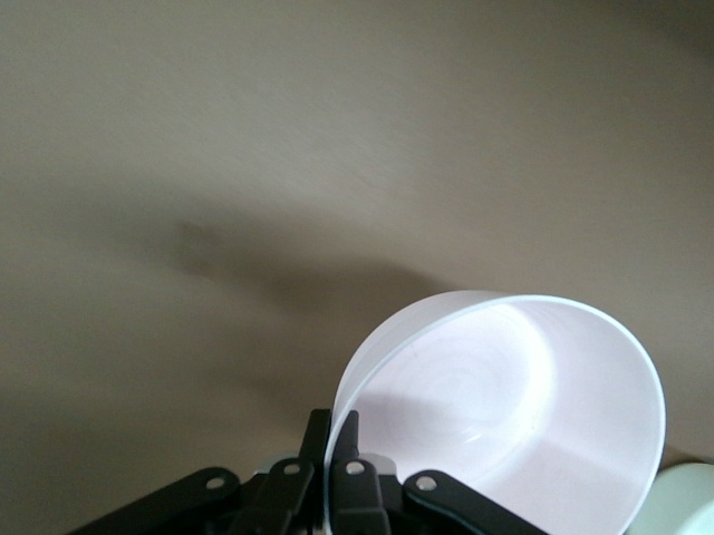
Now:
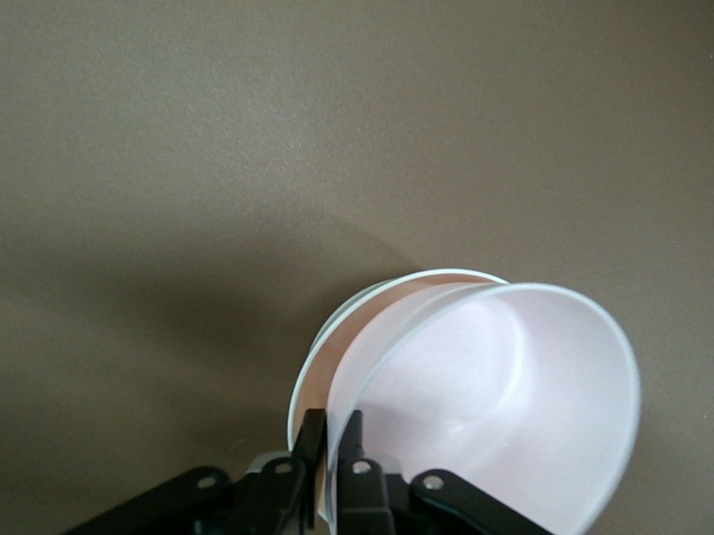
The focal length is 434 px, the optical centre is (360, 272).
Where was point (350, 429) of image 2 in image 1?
on the gripper
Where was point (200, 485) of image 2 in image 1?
on the gripper
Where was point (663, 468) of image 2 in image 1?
out of view
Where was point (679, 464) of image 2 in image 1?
out of view
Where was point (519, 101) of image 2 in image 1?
out of view
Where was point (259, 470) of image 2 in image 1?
on the gripper
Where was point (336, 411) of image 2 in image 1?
moved
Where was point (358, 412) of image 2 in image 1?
on the gripper
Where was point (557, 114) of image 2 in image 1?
out of view
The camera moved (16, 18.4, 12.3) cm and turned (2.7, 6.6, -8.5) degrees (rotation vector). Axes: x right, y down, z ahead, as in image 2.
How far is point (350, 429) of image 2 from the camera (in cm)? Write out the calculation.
In image 1: it moves with the camera, so can't triangulate
Depth ≈ 14.4 cm
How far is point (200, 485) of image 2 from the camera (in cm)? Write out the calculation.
In image 1: it moves with the camera, so can't triangulate
Depth ≈ 10.8 cm
